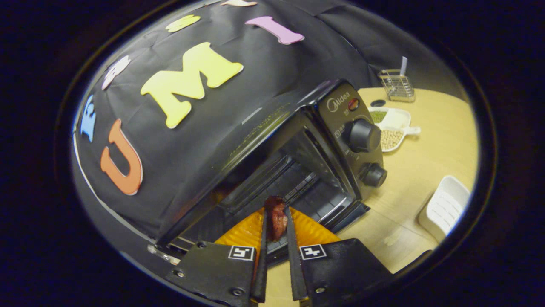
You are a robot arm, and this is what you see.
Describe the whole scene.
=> A gripper with black and orange fingers holds a small reddish-brown object in front of a black toaster oven on a light wooden table. Colourful letters are stuck on a black covering to the left, and white containers and a wire holder sit on the right. The wide-angle view is surrounded by a dark border.
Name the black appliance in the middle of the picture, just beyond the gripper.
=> A toaster oven
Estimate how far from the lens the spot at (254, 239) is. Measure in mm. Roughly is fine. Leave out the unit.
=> 80
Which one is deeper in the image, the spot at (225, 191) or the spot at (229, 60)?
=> spot at (229, 60)
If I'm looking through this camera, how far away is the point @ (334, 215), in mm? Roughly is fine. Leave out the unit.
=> 169
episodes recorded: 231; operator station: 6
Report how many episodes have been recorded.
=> 231 episodes
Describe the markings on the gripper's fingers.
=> Each finger has a square black-and-white marker on it.
